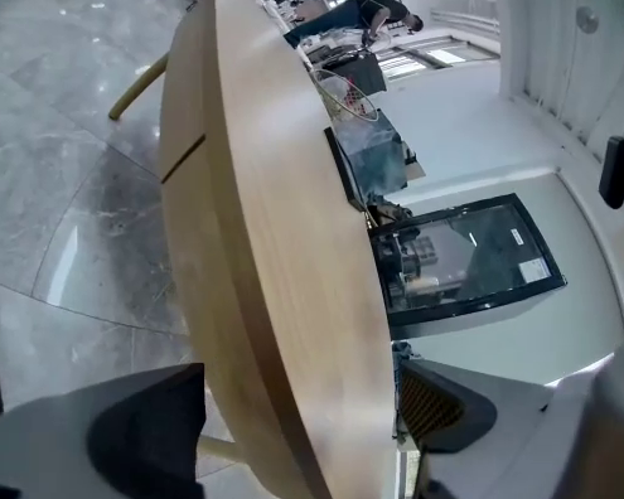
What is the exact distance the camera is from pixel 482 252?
496mm

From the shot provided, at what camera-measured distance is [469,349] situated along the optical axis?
1003 mm

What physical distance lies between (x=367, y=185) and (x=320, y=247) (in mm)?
1543

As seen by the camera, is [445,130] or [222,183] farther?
[445,130]

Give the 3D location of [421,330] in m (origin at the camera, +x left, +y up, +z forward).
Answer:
(-0.399, -0.287, 0.592)

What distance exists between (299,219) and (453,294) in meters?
0.604

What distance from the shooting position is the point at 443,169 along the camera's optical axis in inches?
57.88

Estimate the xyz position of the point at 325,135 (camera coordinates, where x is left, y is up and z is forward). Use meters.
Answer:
(-0.027, 0.221, 0.342)

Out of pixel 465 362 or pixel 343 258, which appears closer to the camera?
pixel 343 258

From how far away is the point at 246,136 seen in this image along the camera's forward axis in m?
0.090

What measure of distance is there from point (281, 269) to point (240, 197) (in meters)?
0.037

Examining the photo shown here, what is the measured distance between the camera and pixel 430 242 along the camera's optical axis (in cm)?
60.4

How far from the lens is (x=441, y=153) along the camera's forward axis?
154.4cm

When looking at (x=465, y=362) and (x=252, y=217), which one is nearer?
(x=252, y=217)

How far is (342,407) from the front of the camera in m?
0.108

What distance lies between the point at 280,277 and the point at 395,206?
1.393 meters

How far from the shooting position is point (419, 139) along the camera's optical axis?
5.705ft
